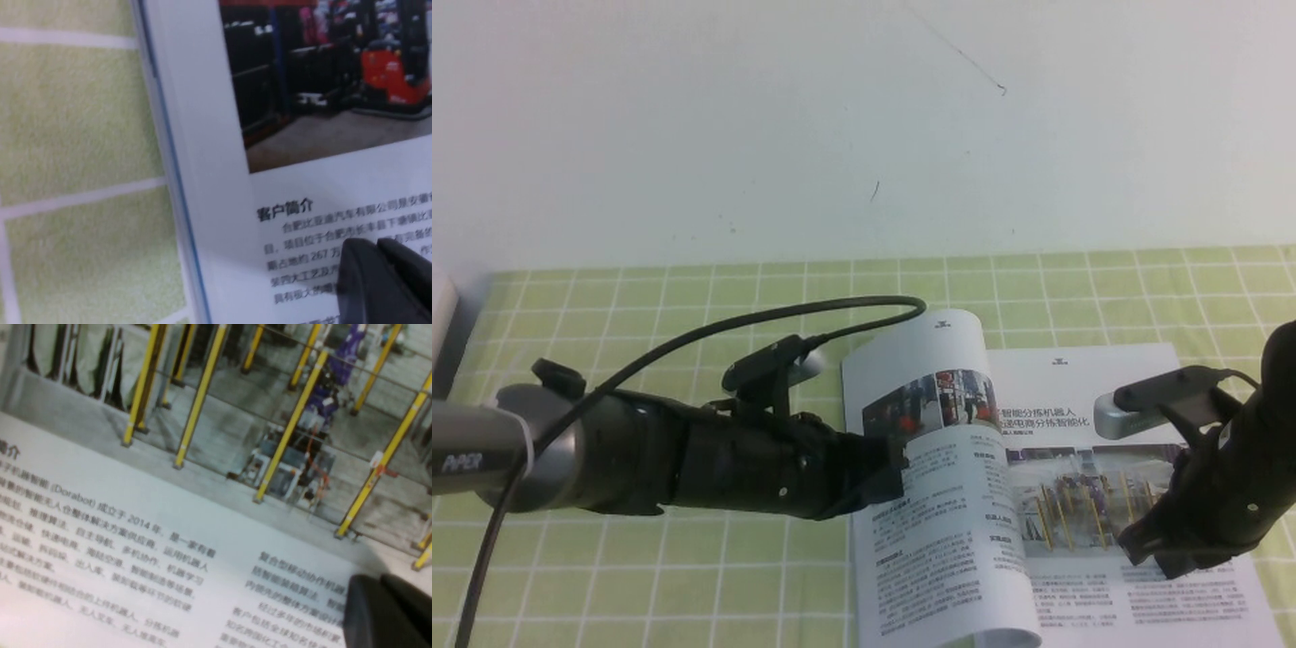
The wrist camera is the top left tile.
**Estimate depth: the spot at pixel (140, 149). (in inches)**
Approx. 4.9in

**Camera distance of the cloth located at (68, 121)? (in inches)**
Approx. 4.4in

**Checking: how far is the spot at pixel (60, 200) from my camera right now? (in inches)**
Approx. 4.3in

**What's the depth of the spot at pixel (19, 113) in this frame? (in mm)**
Approx. 105mm

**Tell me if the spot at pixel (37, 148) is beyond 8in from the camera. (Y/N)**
N

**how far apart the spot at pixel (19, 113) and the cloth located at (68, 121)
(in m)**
Approx. 0.012m

